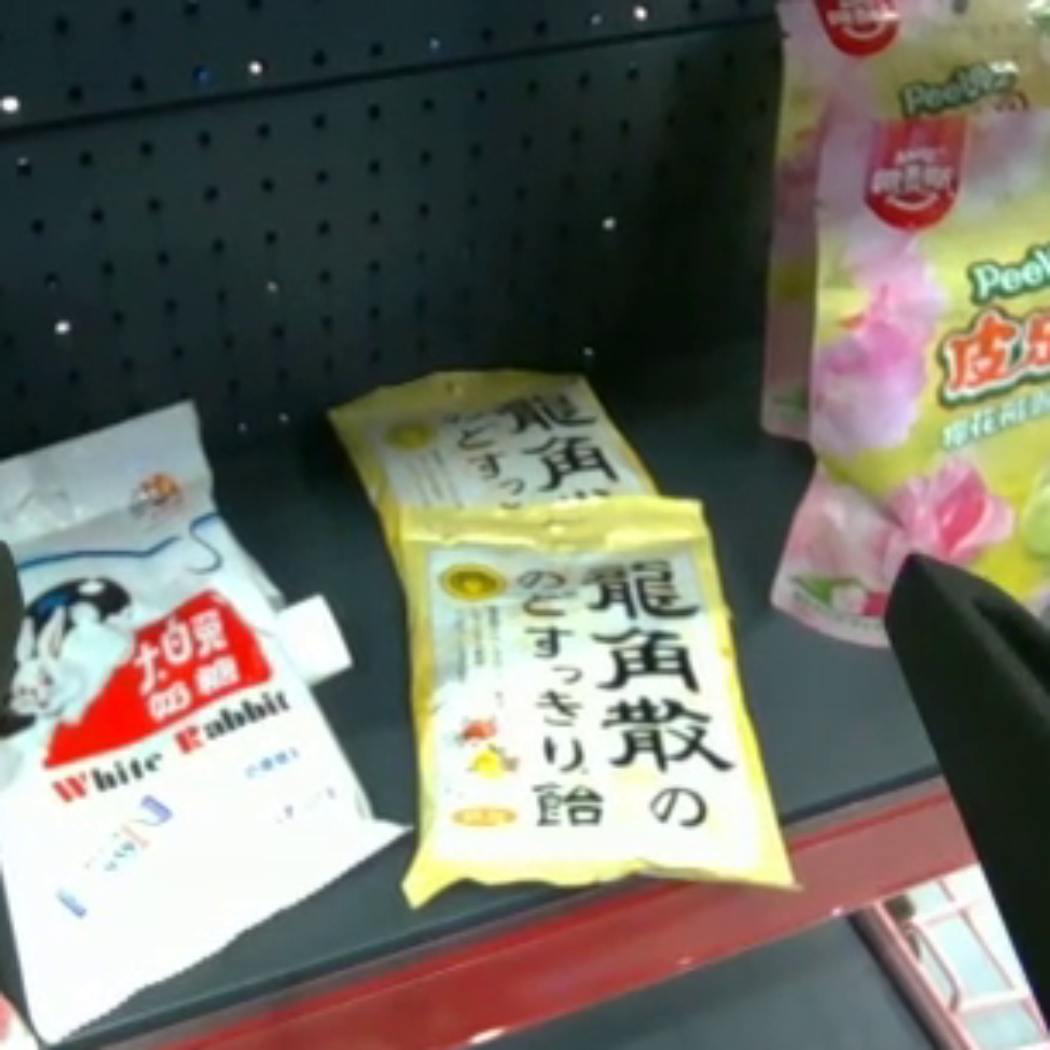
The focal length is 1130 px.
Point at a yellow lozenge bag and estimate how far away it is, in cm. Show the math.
Pixel: (590, 755)
Endpoints: (415, 706), (738, 688)
Span in pixels = √((738 − 415)² + (706 − 688)²) = 324 px
Physical span ≈ 12.1 cm
Depth = focal length × physical span ÷ span in pixels = 1130 × 12.1 ÷ 324 = 42.2 cm
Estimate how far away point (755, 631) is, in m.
0.48
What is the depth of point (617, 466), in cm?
51.7
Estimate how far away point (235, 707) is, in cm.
39.9
